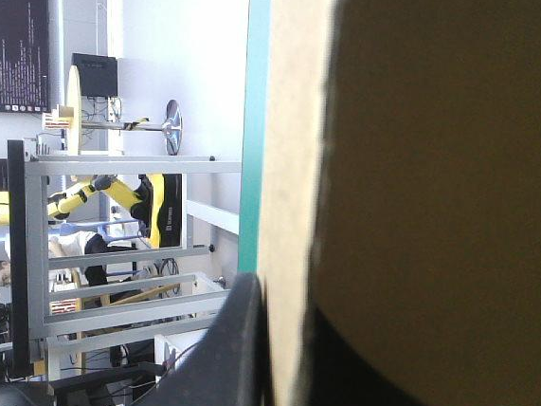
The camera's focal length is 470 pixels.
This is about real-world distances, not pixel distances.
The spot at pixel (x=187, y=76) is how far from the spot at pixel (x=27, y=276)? 1.58 m
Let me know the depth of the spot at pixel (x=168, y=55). 2.90 m
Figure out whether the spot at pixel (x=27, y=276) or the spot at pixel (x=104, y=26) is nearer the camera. the spot at pixel (x=27, y=276)
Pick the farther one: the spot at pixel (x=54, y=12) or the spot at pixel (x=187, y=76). the spot at pixel (x=54, y=12)
